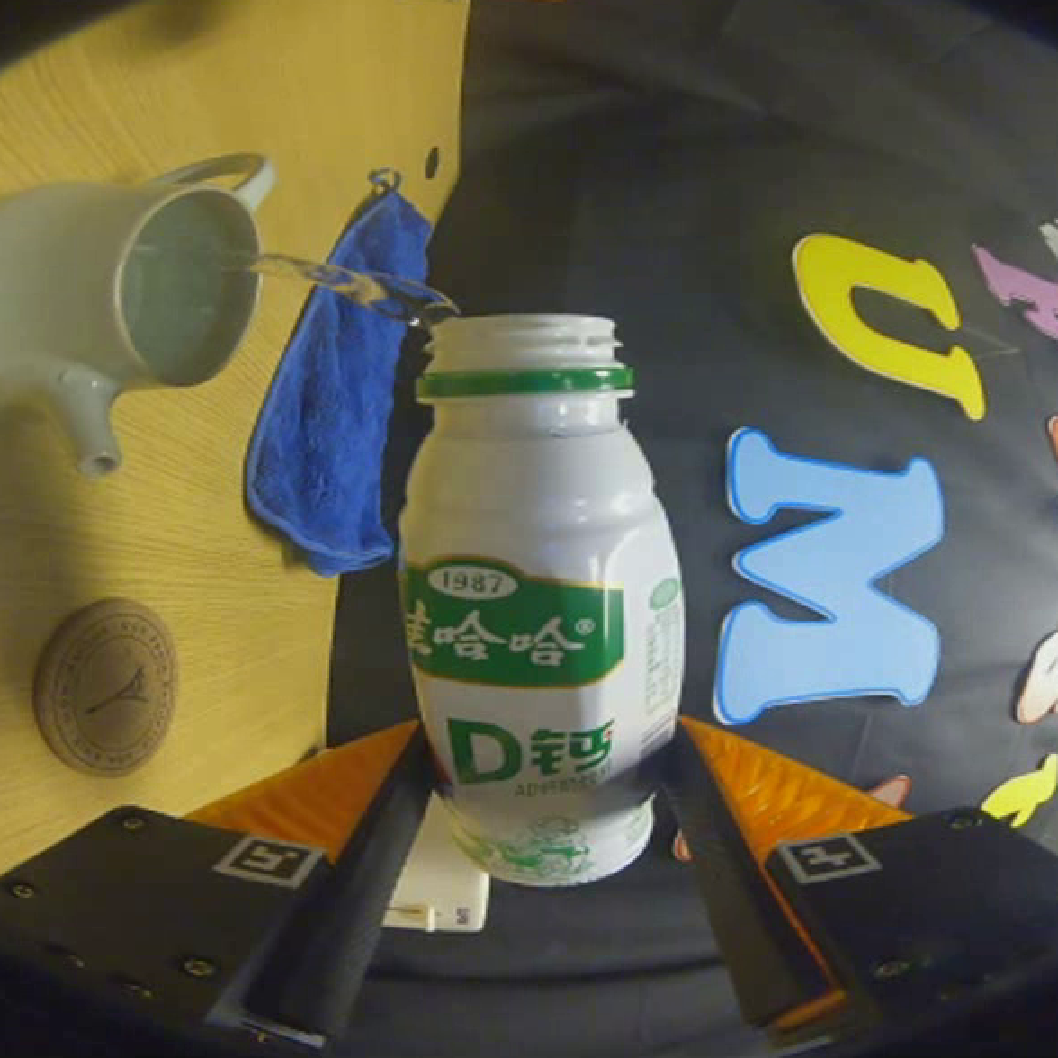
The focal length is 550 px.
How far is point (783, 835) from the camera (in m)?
0.075
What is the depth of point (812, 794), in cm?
8.8
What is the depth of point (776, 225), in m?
0.504
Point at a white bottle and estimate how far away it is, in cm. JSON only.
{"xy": [537, 565], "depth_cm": 8.8}
